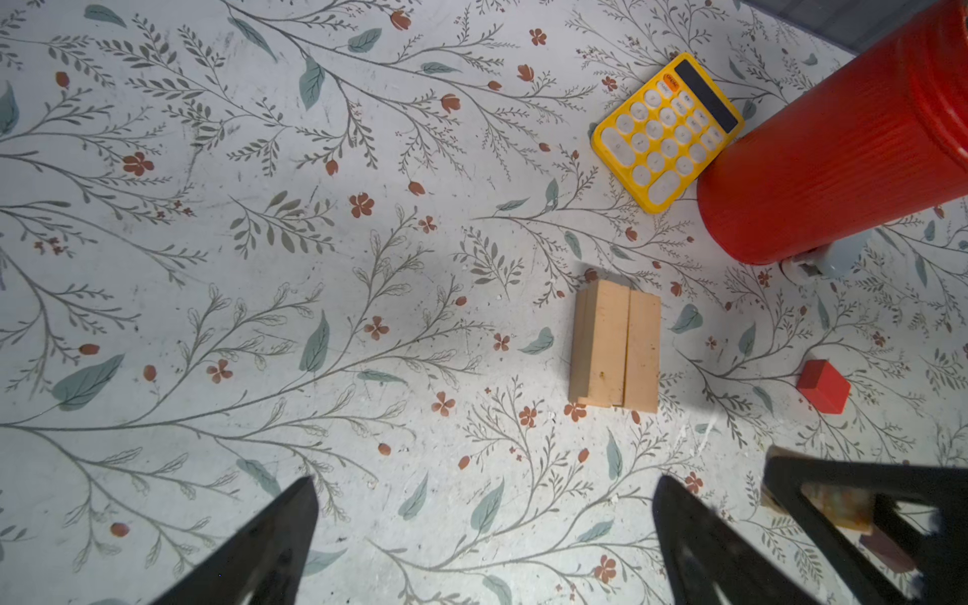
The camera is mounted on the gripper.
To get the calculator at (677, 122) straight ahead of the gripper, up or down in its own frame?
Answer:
up
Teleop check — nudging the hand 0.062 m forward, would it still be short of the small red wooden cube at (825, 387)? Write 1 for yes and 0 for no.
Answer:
1
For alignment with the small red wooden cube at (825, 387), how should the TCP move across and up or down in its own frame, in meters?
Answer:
right by 0.283 and down by 0.096
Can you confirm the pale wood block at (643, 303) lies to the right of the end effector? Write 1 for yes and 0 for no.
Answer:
1
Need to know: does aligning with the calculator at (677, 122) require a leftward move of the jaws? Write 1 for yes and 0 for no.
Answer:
0
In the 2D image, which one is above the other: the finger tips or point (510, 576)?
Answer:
the finger tips
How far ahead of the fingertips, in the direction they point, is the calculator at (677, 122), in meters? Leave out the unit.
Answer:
0.268
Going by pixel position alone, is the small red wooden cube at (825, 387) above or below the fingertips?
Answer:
above
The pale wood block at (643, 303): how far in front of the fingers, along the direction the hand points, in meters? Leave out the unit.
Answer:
0.147
